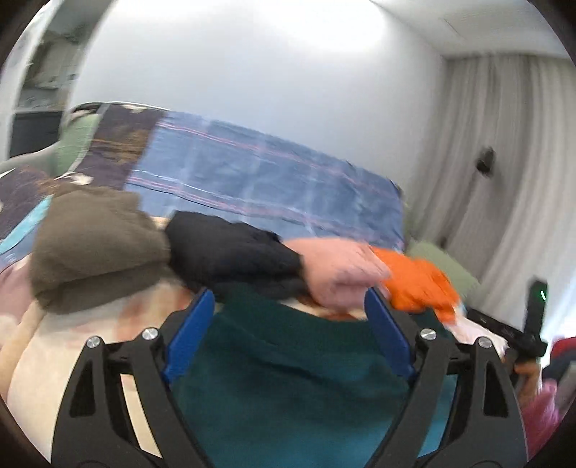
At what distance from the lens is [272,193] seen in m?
1.033

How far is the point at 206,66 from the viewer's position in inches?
37.04

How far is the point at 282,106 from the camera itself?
1138mm

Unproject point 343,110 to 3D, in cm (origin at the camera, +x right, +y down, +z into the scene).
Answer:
(35.1, -75.3, 123.6)

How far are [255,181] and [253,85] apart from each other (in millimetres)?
593

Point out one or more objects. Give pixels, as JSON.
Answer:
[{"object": "cream blanket", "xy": [72, 346]}, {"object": "green sweater", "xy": [288, 360]}]

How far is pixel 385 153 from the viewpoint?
55.81 inches

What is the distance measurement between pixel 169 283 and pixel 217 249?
110 millimetres

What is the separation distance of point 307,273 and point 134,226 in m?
0.329

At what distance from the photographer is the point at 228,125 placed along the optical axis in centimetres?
100.2

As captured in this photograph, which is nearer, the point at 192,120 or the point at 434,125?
the point at 192,120

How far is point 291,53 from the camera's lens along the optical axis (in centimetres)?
103.1

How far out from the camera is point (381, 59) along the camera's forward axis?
45.27 inches

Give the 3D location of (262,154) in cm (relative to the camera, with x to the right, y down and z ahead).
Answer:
(-12.5, -36.5, 104.6)

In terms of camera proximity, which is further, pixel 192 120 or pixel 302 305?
pixel 192 120

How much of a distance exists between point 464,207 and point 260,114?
1420 mm

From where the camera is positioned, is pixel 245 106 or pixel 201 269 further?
pixel 245 106

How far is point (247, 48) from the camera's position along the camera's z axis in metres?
0.956
